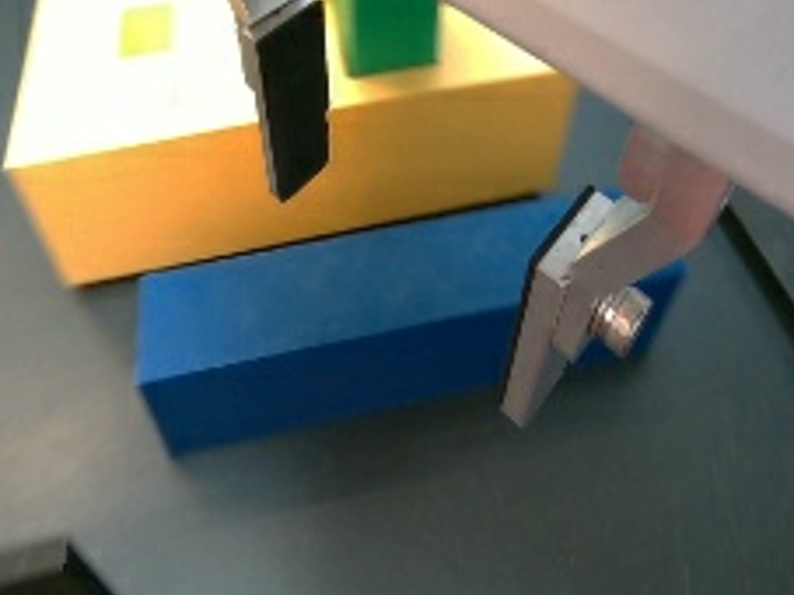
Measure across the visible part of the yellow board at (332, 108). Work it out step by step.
Real size ≈ 23.0 cm
Opposite edges: (15, 108), (568, 108)
Size in pixels = 568 − 15 = 553 px
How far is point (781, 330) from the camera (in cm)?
23.5
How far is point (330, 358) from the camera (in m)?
0.190
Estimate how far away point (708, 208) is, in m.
0.091
